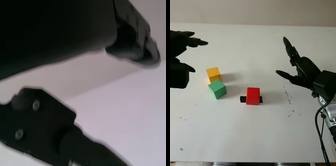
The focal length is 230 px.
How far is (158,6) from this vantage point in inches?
19.92

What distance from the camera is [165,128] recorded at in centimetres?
33.2

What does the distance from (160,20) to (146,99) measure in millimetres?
208

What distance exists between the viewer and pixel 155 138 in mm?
323

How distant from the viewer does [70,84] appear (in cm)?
60.8

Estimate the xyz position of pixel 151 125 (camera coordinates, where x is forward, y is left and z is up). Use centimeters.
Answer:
(35.4, -11.1, -6.8)

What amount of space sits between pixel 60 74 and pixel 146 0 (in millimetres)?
276

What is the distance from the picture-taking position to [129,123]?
0.385 m

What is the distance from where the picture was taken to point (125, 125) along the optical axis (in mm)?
386

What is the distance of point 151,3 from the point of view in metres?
0.506

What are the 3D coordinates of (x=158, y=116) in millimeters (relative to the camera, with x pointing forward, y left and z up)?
(362, -126, -55)

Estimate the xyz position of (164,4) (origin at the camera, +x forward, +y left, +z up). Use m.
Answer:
(0.504, -0.185, 0.179)

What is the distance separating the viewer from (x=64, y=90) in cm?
61.8

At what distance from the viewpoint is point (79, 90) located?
61.1 centimetres

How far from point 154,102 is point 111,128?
9.1 centimetres
